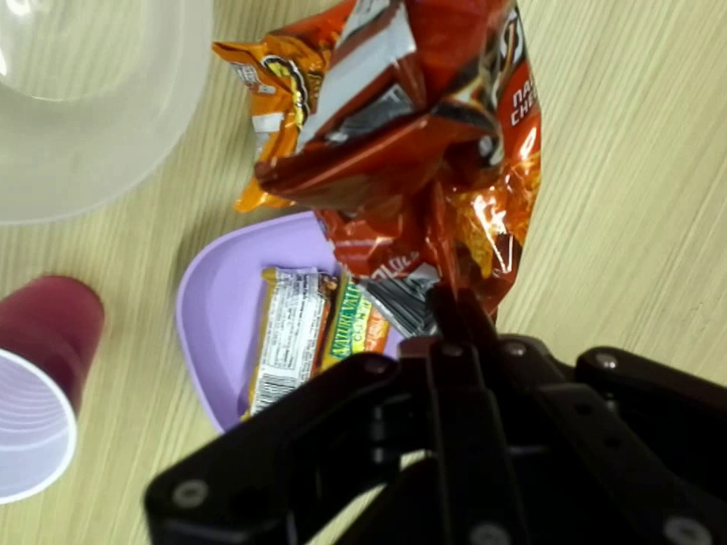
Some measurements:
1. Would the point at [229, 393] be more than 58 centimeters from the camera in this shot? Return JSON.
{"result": false}
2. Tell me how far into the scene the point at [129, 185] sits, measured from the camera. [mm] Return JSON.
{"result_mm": 254}
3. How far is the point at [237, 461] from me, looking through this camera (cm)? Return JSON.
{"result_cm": 9.2}
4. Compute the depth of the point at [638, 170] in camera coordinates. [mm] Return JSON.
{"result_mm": 386}
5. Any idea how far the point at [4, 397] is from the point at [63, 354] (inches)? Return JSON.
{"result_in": 3.0}
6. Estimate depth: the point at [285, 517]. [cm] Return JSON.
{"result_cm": 8.3}
